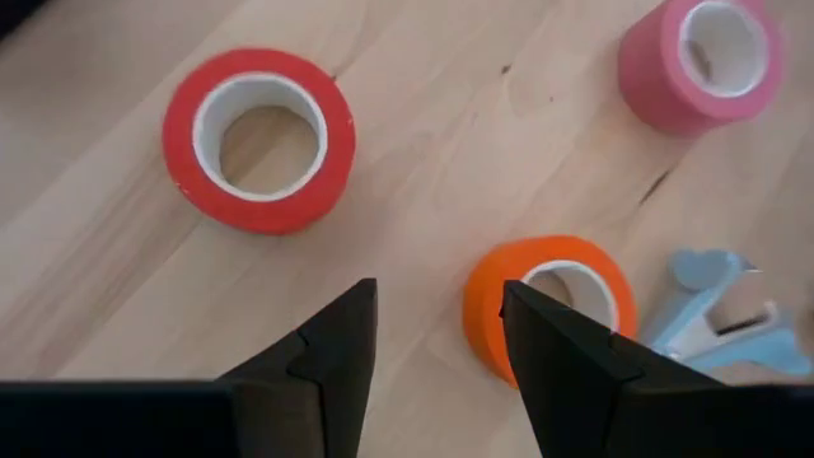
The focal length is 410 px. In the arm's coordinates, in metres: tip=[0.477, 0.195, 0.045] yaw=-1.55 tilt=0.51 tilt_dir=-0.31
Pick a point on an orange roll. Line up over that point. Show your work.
Orange roll: pixel (489, 295)
Spot straight below the gripper: (406, 290)
Offset right in the picture ≈ 0.030 m
Offset up in the picture ≈ -0.002 m
Picture right, in the arm's axes = (cos(yaw), sin(yaw)) = (cos(-1.55), sin(-1.55)) = (0.021, -1.000)
Picture up, in the arm's axes = (-sin(yaw), cos(yaw)) = (1.000, 0.021)
Move = offset right · picture right + offset up · picture up = 0.030 · (0.021, -1.000) + (-0.002) · (1.000, 0.021) = (-0.001, -0.030) m
Goal = tip + move = (0.477, 0.195) + (-0.001, -0.030) = (0.476, 0.165) m
Length of the move = √((-0.001)² + (-0.030)²) = 0.030 m
Lined up to begin with (within 0.02 m)? 0.030 ≥ 0.02, so no
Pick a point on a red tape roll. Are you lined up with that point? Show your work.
Red tape roll: pixel (258, 141)
Spot straight below the gripper: (406, 290)
Offset right in the picture ≈ -0.058 m
Offset up in the picture ≈ 0.056 m
Picture right, in the arm's axes = (cos(yaw), sin(yaw)) = (cos(-1.55), sin(-1.55)) = (0.021, -1.000)
Picture up, in the arm's axes = (-sin(yaw), cos(yaw)) = (1.000, 0.021)
Move = offset right · picture right + offset up · picture up = -0.058 · (0.021, -1.000) + 0.056 · (1.000, 0.021) = (0.055, 0.059) m
Goal = tip + move = (0.477, 0.195) + (0.055, 0.059) = (0.532, 0.254) m
Length of the move = √(0.055² + 0.059²) = 0.081 m
Lined up (within 0.02 m)? 0.081 ≥ 0.02, so no
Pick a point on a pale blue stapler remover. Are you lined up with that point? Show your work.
Pale blue stapler remover: pixel (688, 332)
Spot straight below the gripper: (406, 290)
Offset right in the picture ≈ 0.116 m
Offset up in the picture ≈ -0.016 m
Picture right, in the arm's axes = (cos(yaw), sin(yaw)) = (cos(-1.55), sin(-1.55)) = (0.021, -1.000)
Picture up, in the arm's axes = (-sin(yaw), cos(yaw)) = (1.000, 0.021)
Move = offset right · picture right + offset up · picture up = 0.116 · (0.021, -1.000) + (-0.016) · (1.000, 0.021) = (-0.014, -0.116) m
Goal = tip + move = (0.477, 0.195) + (-0.014, -0.116) = (0.463, 0.079) m
Length of the move = √((-0.014)² + (-0.116)²) = 0.117 m
Lined up (within 0.02 m)? 0.117 ≥ 0.02, so no
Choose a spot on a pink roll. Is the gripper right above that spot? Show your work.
Pink roll: pixel (712, 54)
Spot straight below the gripper: (406, 290)
Offset right in the picture ≈ 0.143 m
Offset up in the picture ≈ 0.109 m
Picture right, in the arm's axes = (cos(yaw), sin(yaw)) = (cos(-1.55), sin(-1.55)) = (0.021, -1.000)
Picture up, in the arm's axes = (-sin(yaw), cos(yaw)) = (1.000, 0.021)
Move = offset right · picture right + offset up · picture up = 0.143 · (0.021, -1.000) + 0.109 · (1.000, 0.021) = (0.112, -0.141) m
Goal = tip + move = (0.477, 0.195) + (0.112, -0.141) = (0.589, 0.054) m
Length of the move = √(0.112² + (-0.141)²) = 0.180 m
Lined up (within 0.02 m)? 0.180 ≥ 0.02, so no
